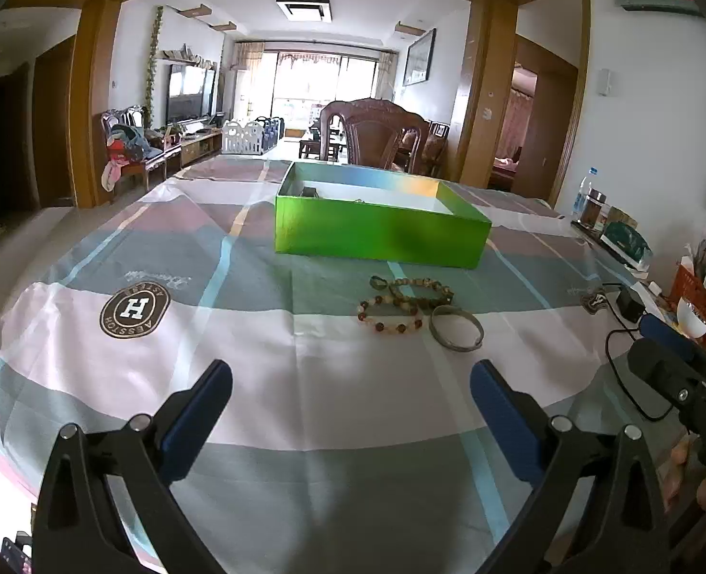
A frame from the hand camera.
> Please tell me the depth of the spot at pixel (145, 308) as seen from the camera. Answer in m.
0.229 m
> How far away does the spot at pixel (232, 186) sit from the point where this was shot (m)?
0.542 m
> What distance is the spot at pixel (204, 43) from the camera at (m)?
3.163 m
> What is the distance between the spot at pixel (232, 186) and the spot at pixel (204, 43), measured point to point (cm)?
516.1 cm
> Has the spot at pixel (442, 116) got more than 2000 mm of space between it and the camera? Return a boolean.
True
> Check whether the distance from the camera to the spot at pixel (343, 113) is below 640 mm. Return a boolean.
False
